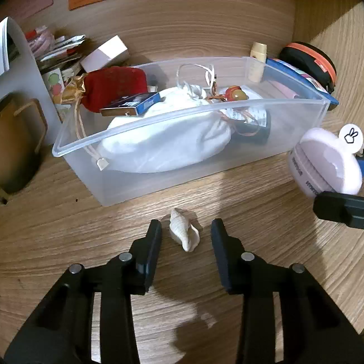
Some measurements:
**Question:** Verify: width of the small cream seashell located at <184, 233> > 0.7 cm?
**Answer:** yep

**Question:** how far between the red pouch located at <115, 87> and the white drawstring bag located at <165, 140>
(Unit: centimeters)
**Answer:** 8.4

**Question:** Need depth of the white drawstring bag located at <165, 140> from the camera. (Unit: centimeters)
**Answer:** 11.0

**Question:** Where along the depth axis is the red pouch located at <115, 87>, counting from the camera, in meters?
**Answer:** 0.133

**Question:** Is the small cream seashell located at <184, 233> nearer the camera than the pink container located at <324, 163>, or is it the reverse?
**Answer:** pink container

